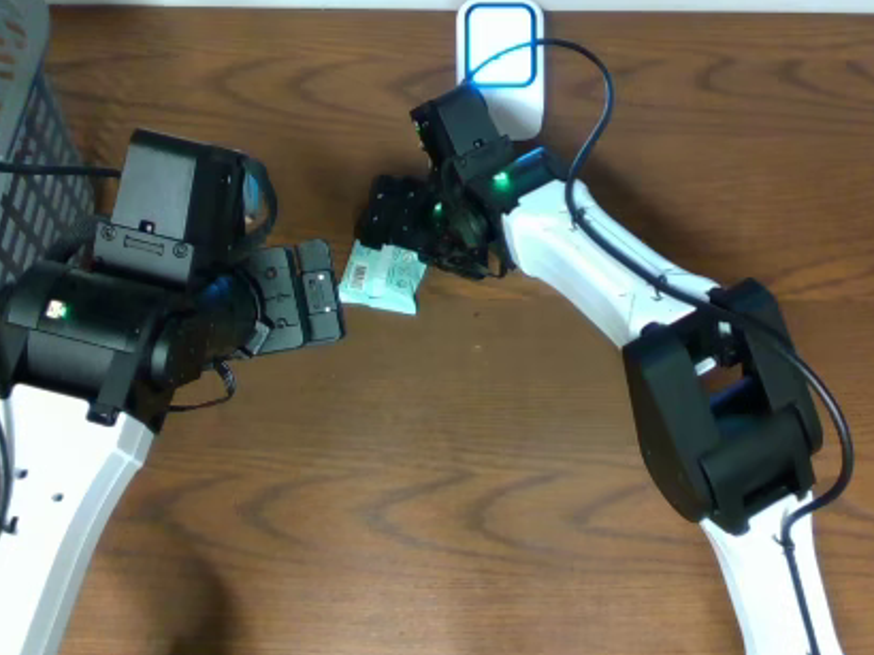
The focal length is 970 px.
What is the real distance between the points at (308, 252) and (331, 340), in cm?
5.8
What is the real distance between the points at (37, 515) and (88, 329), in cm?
8.3
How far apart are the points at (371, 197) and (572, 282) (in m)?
0.287
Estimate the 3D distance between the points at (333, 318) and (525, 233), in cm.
15.4
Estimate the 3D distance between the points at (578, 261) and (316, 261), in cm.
17.0
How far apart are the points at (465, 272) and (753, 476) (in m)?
0.393
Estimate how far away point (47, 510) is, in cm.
41.0
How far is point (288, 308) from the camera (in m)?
0.602
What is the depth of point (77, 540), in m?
0.427
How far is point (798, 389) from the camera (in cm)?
57.1
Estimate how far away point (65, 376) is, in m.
0.424
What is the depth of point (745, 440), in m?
0.571
